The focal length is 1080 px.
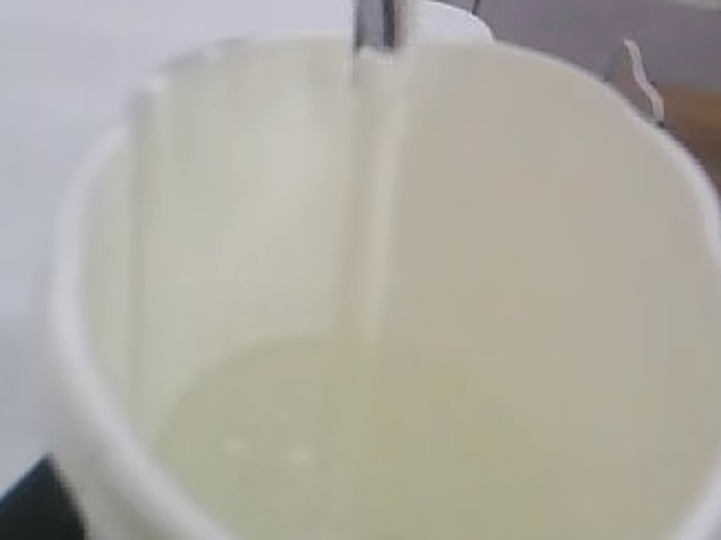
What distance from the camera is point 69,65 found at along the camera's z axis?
16.65 inches

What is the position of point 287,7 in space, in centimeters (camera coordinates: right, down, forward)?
(-3.4, -12.4, 50.6)

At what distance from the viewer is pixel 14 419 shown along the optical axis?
27.3 cm

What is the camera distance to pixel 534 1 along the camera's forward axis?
1.90 meters

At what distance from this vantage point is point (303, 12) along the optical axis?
50.4cm

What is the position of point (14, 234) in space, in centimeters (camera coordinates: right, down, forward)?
(-10.6, -1.1, 33.1)

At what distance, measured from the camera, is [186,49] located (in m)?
0.45

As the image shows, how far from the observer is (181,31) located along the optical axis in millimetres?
465

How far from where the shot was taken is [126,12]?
0.47 meters

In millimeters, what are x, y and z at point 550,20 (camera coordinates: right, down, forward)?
(341, -448, 1932)

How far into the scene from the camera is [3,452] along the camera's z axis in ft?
0.87

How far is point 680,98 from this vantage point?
85.40 inches
